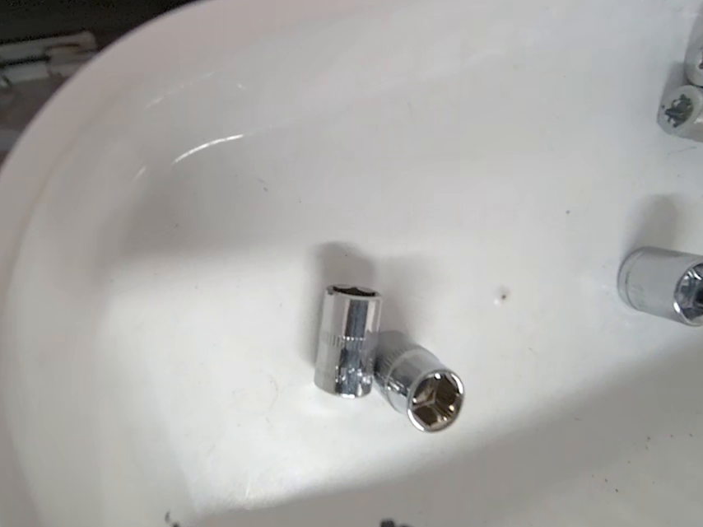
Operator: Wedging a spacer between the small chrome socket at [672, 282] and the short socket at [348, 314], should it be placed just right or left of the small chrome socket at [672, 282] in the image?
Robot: left
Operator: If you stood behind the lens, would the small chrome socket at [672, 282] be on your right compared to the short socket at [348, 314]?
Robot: yes
